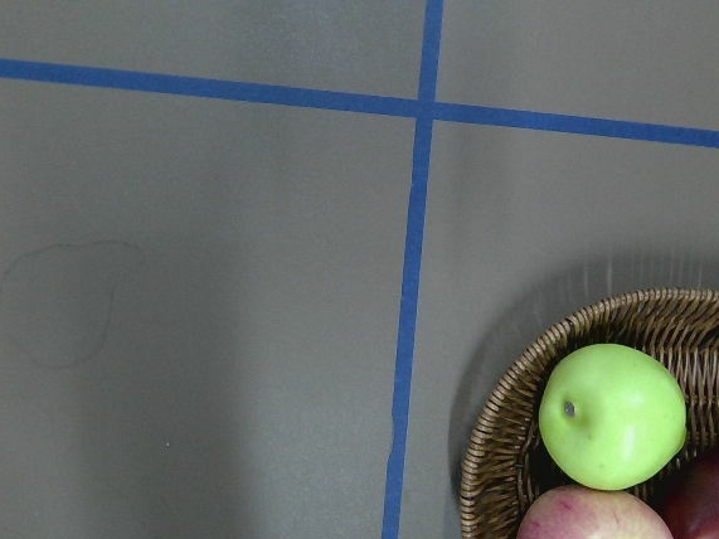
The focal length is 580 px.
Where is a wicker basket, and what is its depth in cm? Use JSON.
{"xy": [712, 336], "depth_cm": 34.3}
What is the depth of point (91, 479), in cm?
33.3
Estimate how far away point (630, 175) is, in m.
0.348
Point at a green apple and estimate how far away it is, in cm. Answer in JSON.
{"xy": [613, 403], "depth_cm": 28.7}
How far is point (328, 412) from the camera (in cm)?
34.2
